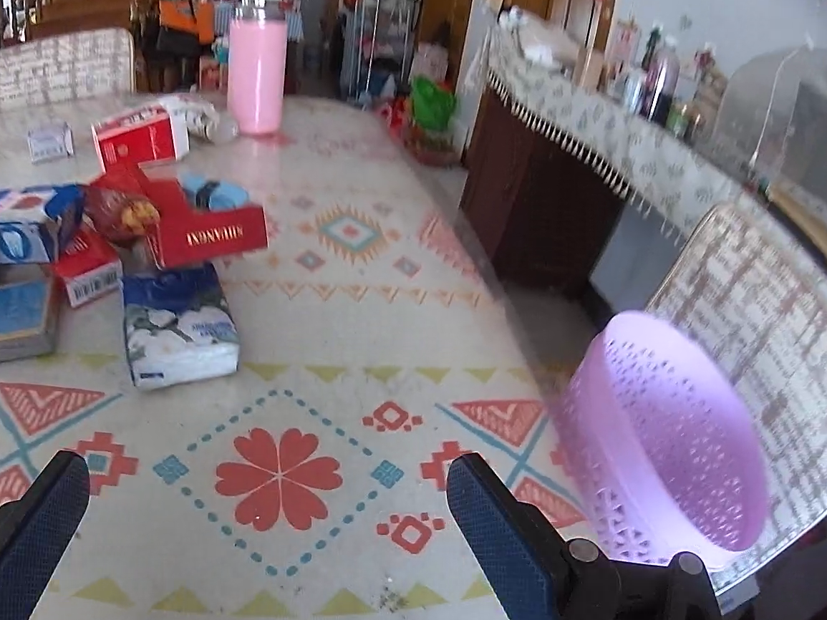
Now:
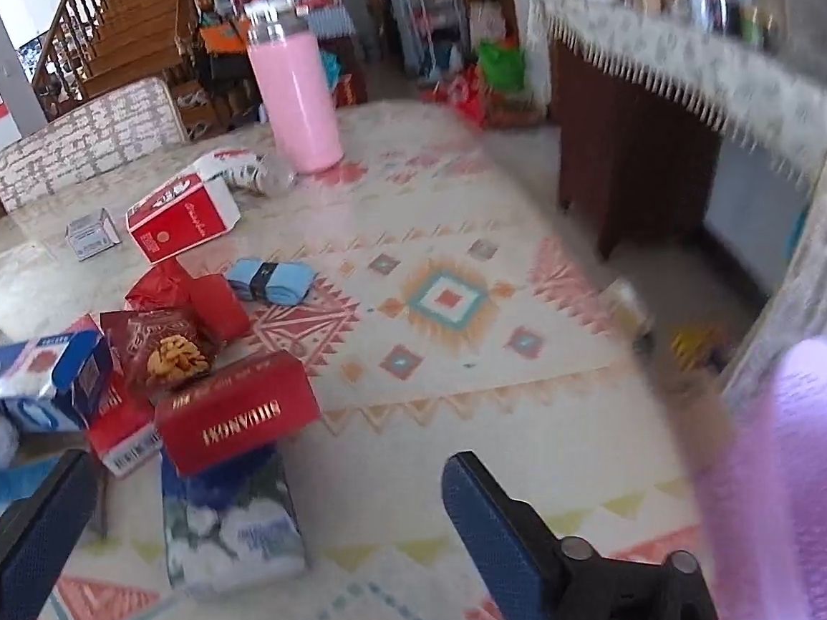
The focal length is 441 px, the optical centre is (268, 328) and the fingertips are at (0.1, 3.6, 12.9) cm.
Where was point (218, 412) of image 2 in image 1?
[201, 224]
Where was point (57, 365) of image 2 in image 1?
[47, 203]
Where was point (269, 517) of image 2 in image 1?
[217, 318]
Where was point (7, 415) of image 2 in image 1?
out of view
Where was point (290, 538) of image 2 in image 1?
[232, 334]
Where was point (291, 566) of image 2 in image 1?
[229, 360]
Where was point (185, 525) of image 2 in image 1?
[146, 320]
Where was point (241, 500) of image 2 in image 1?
[194, 307]
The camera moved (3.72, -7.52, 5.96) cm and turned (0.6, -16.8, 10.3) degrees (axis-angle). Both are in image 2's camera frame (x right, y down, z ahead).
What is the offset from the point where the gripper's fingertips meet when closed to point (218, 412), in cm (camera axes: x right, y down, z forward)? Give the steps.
Match in image 1: (201, 224)
Lens distortion: small
With the camera's turn undone = (201, 224) rotated by (-0.6, 16.8, -10.3) degrees = (314, 232)
Disparity in y = 232 − 412 = -180 px
Pixels from centre = 232 − 328 = -96 px
Depth = (focal length × move down − pixels from centre × move ahead) ÷ disparity = (441 × (-7.52) − (-96) × 5.96) ÷ (-180) = (-3316.32 − (-572.16)) ÷ (-180) = -2744.16 ÷ (-180) = 15.2 cm
Right of the camera = (x − centre x) × depth ÷ focal length = (218 − 268) × 15.2 ÷ 441 = -1.7 cm
Down from the camera = (y − centre y) × depth ÷ focal length = (412 − 328) × 15.2 ÷ 441 = 2.9 cm
Offset = (right, down, depth) − fingertips = (-1.7, 2.9, 15.2) − (0.1, 3.6, 12.9) = (-1.8, -0.7, 2.3) cm
Is that point where the fingertips would close? no
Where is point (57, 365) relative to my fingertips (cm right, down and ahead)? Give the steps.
Match in image 1: (47, 203)
Lens distortion: too large to triangulate
Depth ≈ 21.0 cm
Right of the camera ≈ -11.0 cm
Down from the camera ≈ 1.9 cm
Offset = (right, down, depth) − fingertips = (-11.0, 1.9, 21.0) − (0.1, 3.6, 12.9) = (-11.1, -1.7, 8.1) cm
Is that point where the fingertips would close? no
